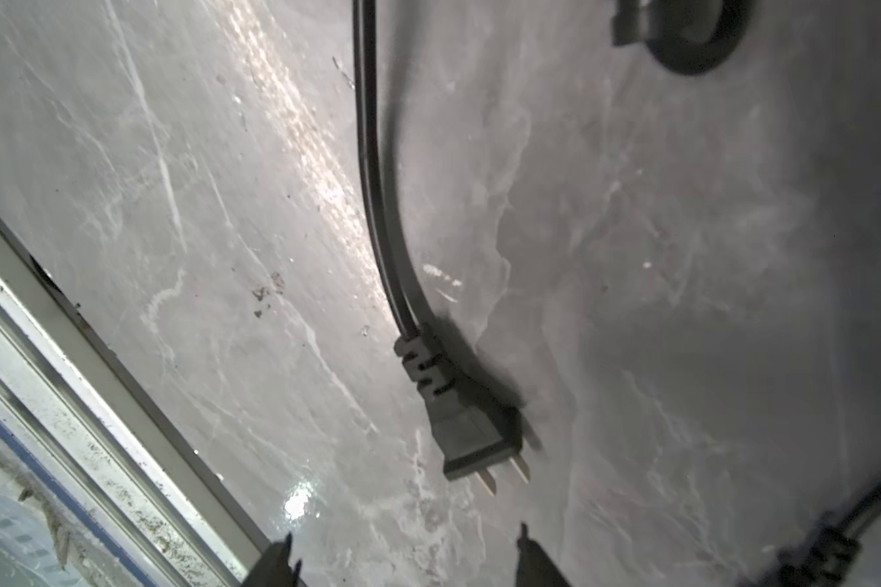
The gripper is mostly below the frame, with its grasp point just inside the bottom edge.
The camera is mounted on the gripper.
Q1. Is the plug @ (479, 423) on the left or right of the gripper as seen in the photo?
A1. right

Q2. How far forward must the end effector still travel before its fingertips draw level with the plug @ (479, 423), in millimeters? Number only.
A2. 40

